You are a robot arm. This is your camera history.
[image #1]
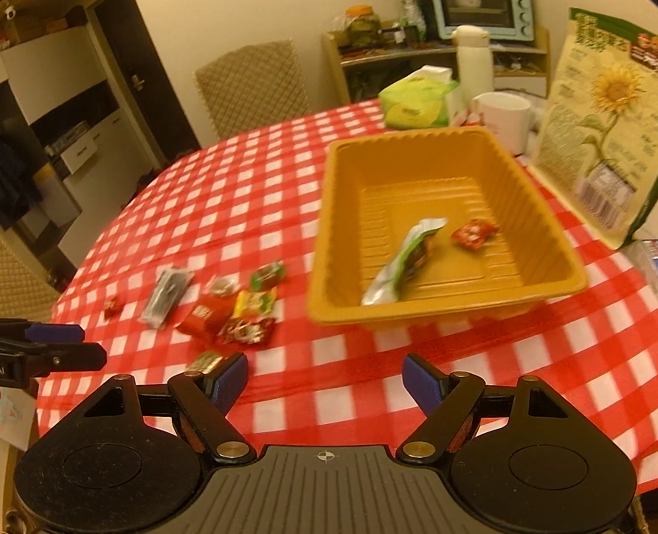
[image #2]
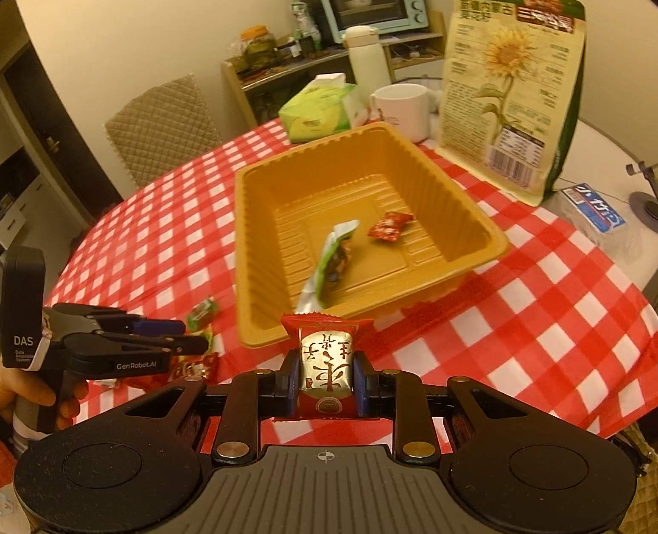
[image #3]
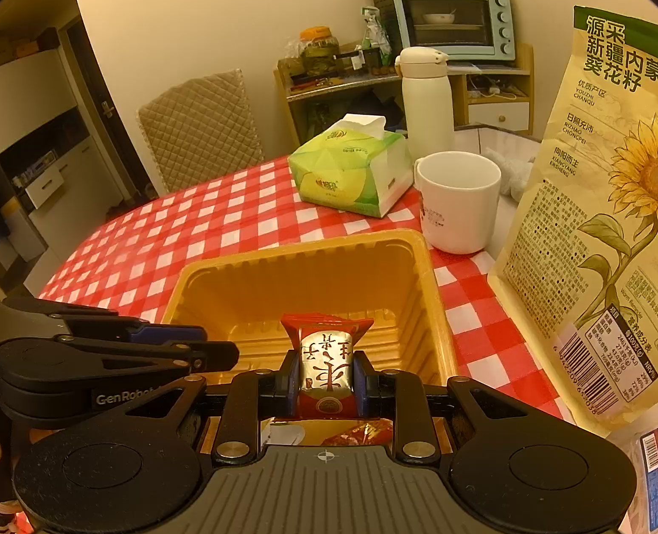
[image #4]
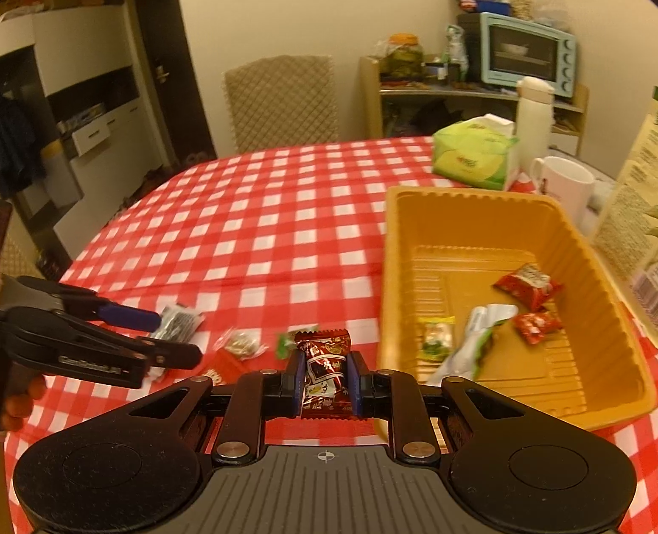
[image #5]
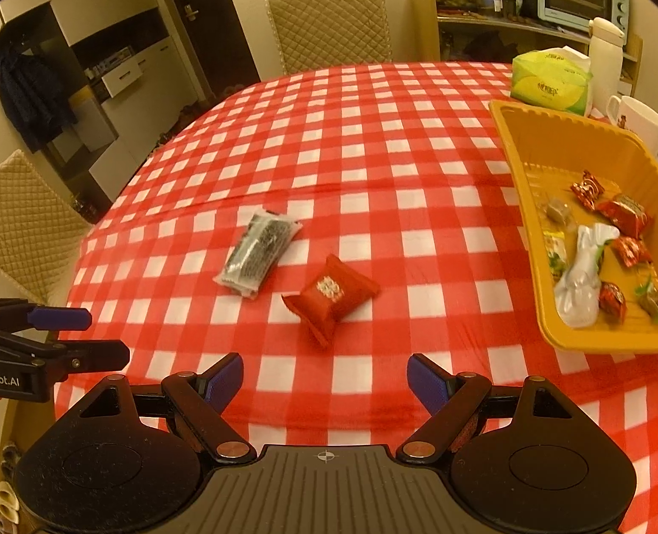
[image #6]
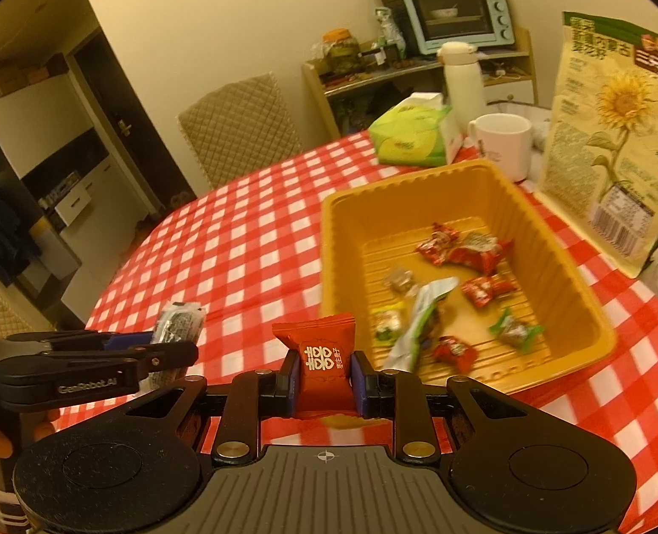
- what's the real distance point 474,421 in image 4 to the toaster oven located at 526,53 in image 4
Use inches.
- Straight line: 55.4 inches.
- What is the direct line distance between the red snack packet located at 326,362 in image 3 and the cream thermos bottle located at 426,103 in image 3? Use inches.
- It's about 14.6 inches.
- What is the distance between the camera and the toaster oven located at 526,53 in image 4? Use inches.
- It's 33.7 inches away.
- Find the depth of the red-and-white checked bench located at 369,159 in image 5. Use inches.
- 13.9 inches from the camera.
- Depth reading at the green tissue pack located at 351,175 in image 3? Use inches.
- About 14.0 inches.
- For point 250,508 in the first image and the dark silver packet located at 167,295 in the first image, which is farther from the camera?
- The dark silver packet located at 167,295 in the first image is more distant.
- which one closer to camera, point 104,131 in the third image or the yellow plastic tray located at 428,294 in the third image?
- It looks like the yellow plastic tray located at 428,294 in the third image is nearer.
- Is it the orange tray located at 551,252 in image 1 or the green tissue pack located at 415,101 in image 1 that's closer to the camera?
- Looks like the orange tray.
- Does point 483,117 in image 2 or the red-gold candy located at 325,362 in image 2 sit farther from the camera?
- The more distant is point 483,117 in image 2.
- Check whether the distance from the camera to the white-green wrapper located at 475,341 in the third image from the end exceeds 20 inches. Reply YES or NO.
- NO
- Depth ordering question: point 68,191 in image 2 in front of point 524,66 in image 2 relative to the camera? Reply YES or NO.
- NO
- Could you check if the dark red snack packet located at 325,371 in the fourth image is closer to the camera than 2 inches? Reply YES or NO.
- NO
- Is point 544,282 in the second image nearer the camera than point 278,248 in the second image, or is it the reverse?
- Point 544,282 in the second image is closer.
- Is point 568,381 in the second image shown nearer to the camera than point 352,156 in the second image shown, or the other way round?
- point 568,381 in the second image shown
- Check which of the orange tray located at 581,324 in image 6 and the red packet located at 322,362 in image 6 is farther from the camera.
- That would be the orange tray.
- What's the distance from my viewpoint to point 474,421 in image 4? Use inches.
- About 2.4 inches.
